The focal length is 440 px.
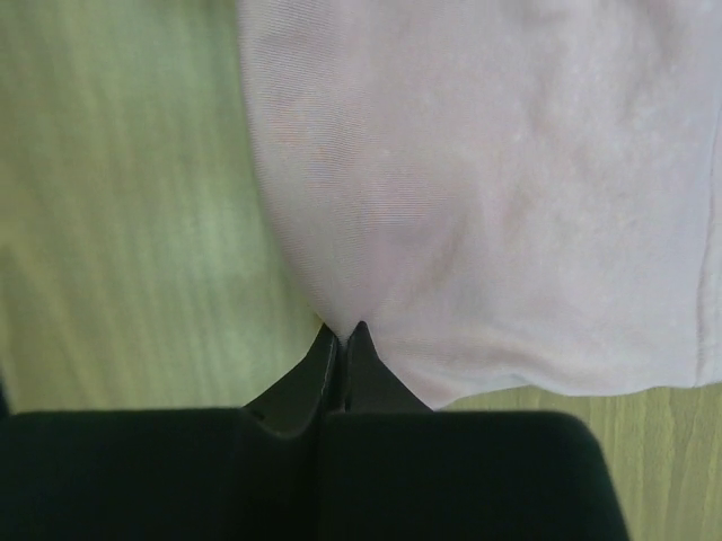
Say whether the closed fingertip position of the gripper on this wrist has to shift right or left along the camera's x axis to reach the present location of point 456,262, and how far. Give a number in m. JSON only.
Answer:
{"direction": "right", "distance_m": 0.044}

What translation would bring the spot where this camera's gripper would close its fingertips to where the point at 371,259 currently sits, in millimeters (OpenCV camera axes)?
(9, -25, 30)

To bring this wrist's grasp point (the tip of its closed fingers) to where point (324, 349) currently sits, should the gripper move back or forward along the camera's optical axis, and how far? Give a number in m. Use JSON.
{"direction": "back", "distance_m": 0.033}

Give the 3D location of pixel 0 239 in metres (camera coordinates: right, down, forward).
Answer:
(-0.146, -0.013, 0.176)

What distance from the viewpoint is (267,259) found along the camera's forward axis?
0.616ft

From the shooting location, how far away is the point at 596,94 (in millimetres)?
167

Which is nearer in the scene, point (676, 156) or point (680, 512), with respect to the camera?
point (676, 156)

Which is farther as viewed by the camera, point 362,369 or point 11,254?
point 11,254

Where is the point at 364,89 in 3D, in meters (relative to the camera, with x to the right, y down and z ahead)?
(0.000, -0.068, 0.164)

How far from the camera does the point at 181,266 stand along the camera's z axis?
0.185 m

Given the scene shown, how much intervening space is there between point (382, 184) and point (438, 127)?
0.098 ft

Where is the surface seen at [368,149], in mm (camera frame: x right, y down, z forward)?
(2, -47, 170)

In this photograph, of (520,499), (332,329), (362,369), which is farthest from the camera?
(332,329)

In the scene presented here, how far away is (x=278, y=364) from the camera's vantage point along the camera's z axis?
0.201 m

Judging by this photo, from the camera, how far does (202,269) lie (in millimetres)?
186

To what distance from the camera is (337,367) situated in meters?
0.108

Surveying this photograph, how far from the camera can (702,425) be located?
0.232 meters

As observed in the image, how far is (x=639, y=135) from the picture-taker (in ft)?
0.565

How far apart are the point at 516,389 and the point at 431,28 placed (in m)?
0.164

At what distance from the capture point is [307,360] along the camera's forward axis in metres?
0.108

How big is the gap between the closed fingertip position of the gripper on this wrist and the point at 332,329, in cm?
1.4

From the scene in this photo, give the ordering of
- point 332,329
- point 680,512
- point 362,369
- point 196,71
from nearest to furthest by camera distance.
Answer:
1. point 362,369
2. point 332,329
3. point 196,71
4. point 680,512

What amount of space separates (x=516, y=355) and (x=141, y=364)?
0.547 ft

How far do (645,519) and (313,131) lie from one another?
274mm

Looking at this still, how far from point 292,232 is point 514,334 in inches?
4.16

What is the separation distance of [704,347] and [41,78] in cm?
30.4

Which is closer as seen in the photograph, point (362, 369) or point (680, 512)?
point (362, 369)
